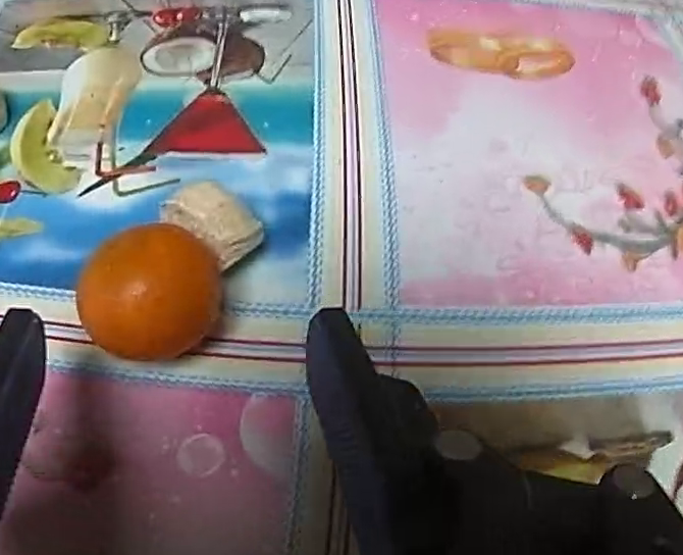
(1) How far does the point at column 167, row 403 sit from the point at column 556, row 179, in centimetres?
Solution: 12.3 cm
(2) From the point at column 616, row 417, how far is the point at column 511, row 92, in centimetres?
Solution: 10.7 cm
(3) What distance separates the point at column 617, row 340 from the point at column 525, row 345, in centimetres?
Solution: 2.7 cm
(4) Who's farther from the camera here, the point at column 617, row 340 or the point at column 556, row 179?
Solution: the point at column 556, row 179
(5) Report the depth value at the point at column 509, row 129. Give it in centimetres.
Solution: 18.6 cm
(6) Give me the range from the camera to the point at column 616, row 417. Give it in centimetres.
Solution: 14.1 cm
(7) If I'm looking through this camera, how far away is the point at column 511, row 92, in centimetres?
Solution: 19.5 cm
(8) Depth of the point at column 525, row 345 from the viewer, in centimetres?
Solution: 15.0 cm
